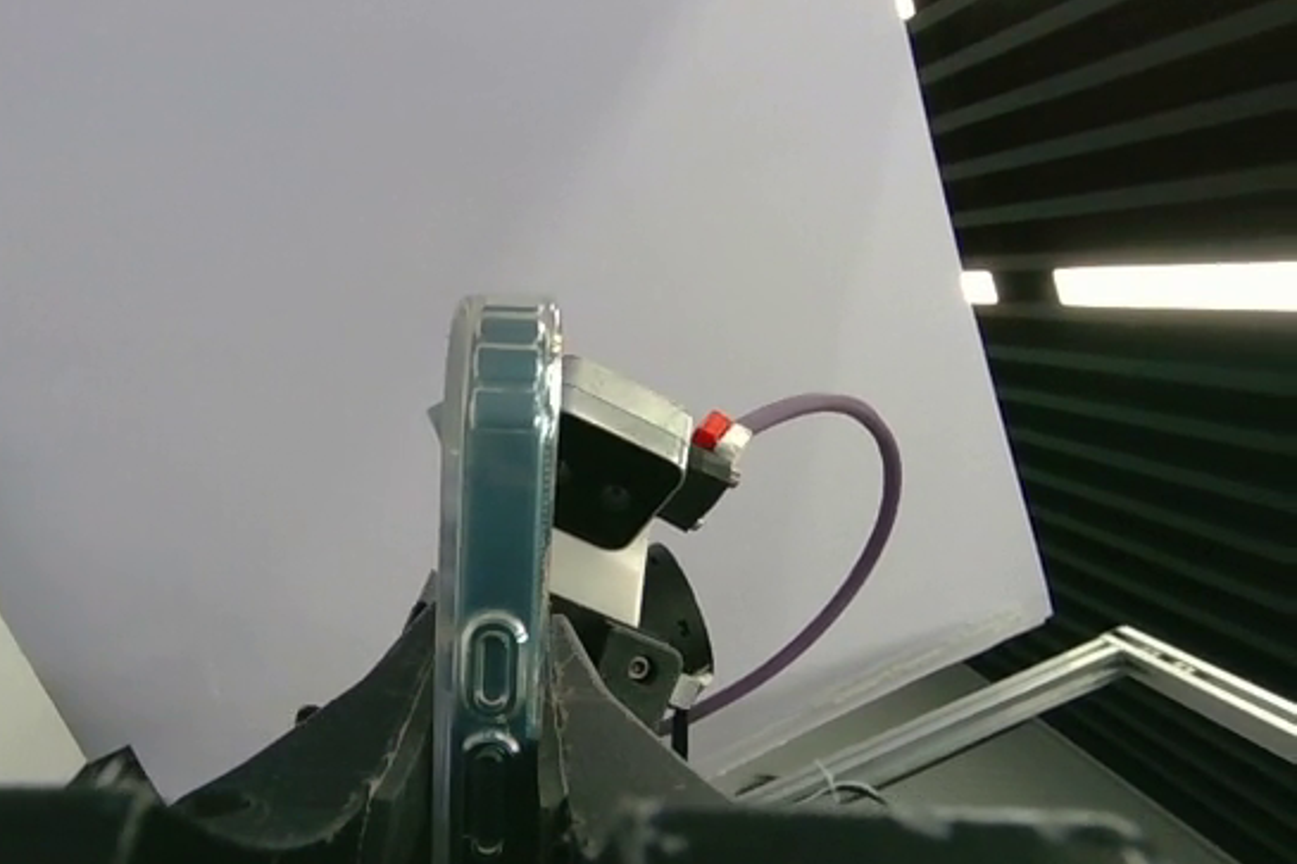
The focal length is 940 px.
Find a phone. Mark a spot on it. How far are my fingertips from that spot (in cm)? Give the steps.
Where the fingertips would meet: pixel (498, 628), depth: about 14.9 cm
Phone: pixel (500, 408), depth: about 8.8 cm
Forward = object depth - fingertip depth = 8.8 - 14.9 = -6.1 cm
Right of the fingertips: about 0.2 cm
Down from the fingertips: about -2.8 cm
Straight-line distance = sqrt(forward^2 + right^2 + down^2) = sqrt((-6.1)^2 + 0.2^2 + (-2.8)^2) = 6.7 cm
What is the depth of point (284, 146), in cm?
76.9
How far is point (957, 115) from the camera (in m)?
2.850
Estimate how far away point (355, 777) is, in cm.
8.1
